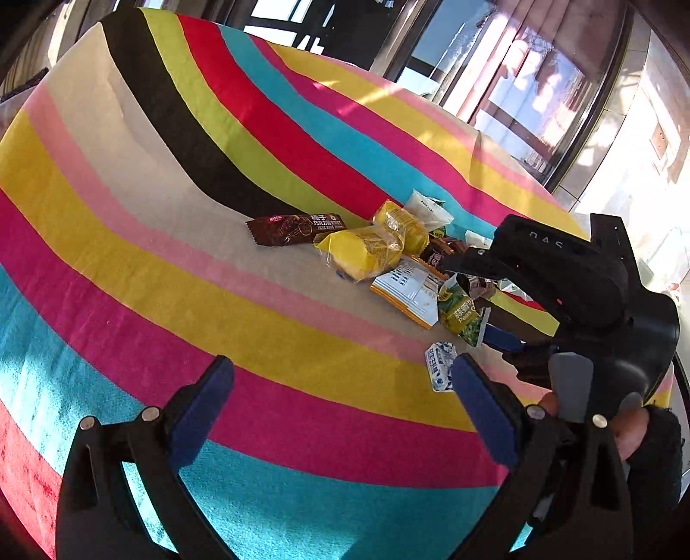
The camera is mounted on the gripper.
(1) The spot at [302, 250] and the spot at [480, 211]: how much farther off is the second one?
Solution: 0.166 m.
(2) The spot at [244, 407] and the spot at [507, 88]: how much farther off is the second one?
Solution: 0.414 m.
(3) The spot at [130, 270] and the spot at [160, 198]: how much farther off is the second one?
Solution: 0.041 m.
(4) From the camera, how far is the spot at [352, 248]?
Solution: 0.191 m.
(5) How much distance lies between the spot at [480, 211] and the spot at [244, 407], point to point?
Solution: 0.418 m.
